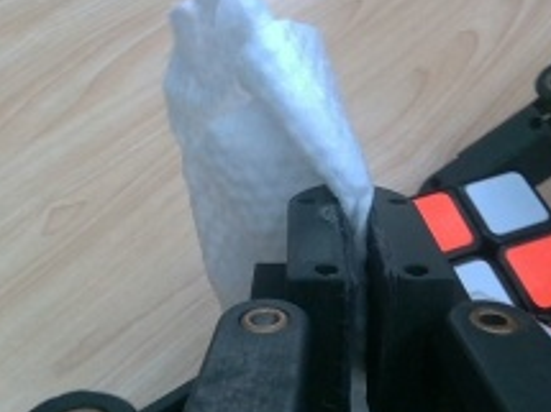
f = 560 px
Looking through the camera, the spot at (14,149) is about 26.6 centimeters away.
Looking through the camera, the spot at (493,124) is about 25.8 centimeters away.
Looking through the camera, the crinkled white tissue at (257,149) is about 10.1 centimeters away.
Looking through the camera, the spot at (301,113) is about 9.3 centimeters away.
